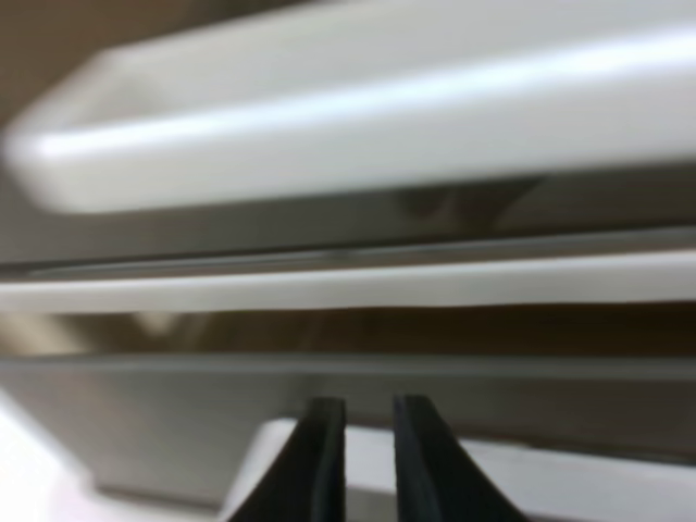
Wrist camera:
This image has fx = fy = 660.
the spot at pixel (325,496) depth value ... 8.7 cm
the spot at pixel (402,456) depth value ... 10.0 cm
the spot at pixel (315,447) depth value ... 9.6 cm
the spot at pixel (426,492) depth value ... 8.5 cm
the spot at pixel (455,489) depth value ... 8.5 cm
